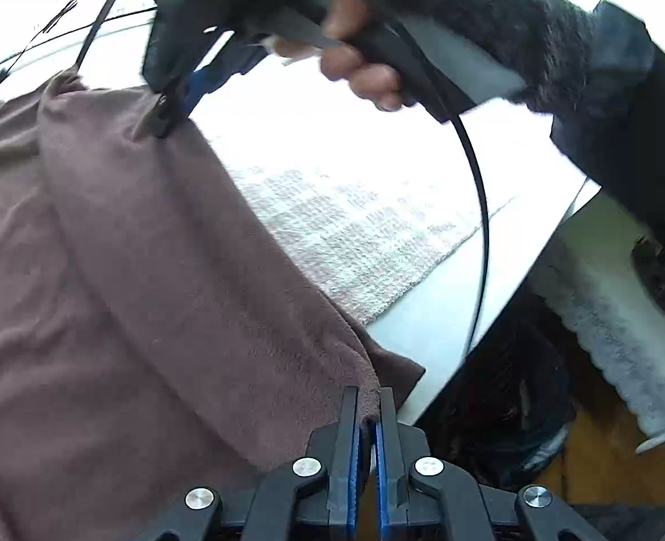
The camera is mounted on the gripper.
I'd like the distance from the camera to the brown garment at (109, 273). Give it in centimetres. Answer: approximately 18.4 cm
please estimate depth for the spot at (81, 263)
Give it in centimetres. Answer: approximately 18.7 cm
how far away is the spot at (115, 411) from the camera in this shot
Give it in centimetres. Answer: approximately 15.0 cm
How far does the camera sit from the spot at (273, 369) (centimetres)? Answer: approximately 17.6 cm
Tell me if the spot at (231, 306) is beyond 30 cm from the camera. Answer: nope
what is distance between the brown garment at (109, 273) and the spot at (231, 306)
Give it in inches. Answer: approximately 3.3 in
